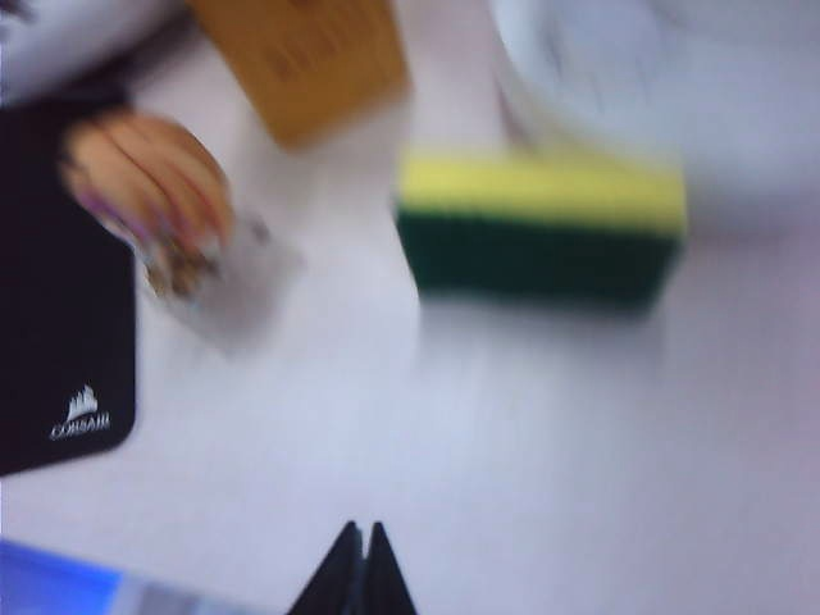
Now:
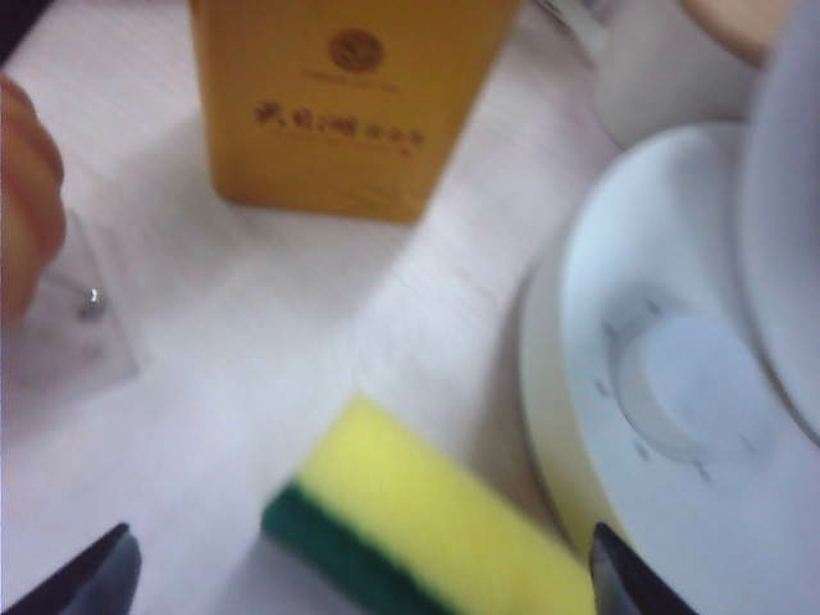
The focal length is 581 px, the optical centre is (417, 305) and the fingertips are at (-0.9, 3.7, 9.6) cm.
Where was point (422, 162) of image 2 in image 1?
[382, 41]
